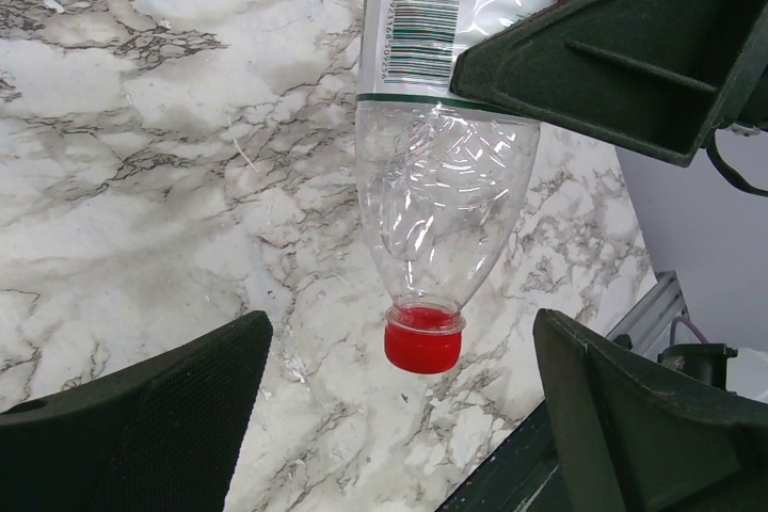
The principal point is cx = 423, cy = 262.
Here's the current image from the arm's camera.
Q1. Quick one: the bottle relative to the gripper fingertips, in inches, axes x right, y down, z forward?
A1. 0.6, -2.1, 0.1

